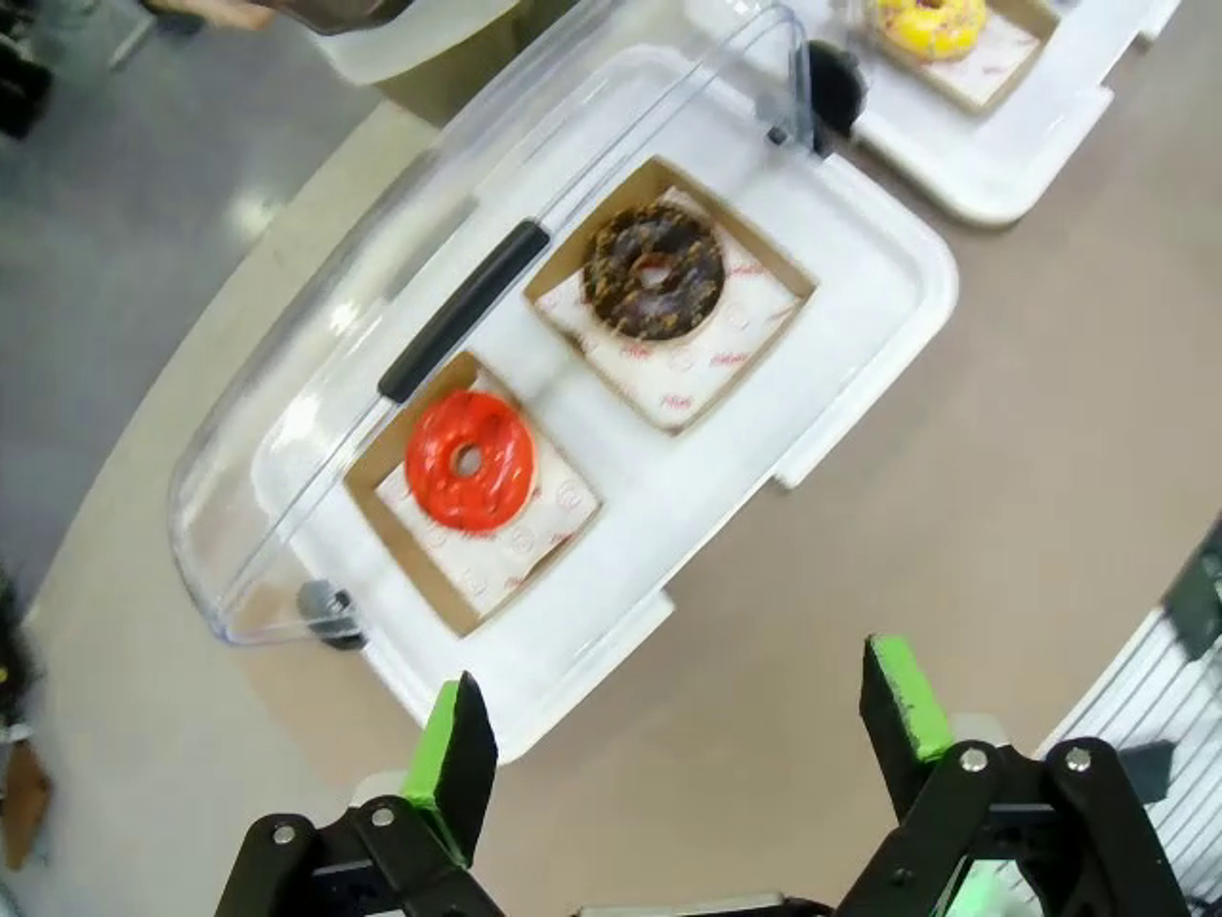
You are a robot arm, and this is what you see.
**Question:** If the photo were rotated 90 degrees counterclockwise, would the yellow sprinkled donut at (936,29) appear below or above the red glazed donut at (468,447)?
**Answer:** above

**Question:** In this frame rotated by 180 degrees, is the chocolate donut at (652,272) to the right or left of the yellow sprinkled donut at (936,29)?
**Answer:** right

**Question:** From the camera's view, does putting your hand on the right side of the chocolate donut at (652,272) and pushing move the chocolate donut at (652,272) toward the red glazed donut at (468,447)?
**Answer:** yes

**Question:** If you index the photo as a matrix with rows counted from the top, does the chocolate donut at (652,272) sit in a later row than the red glazed donut at (468,447)?
**Answer:** no

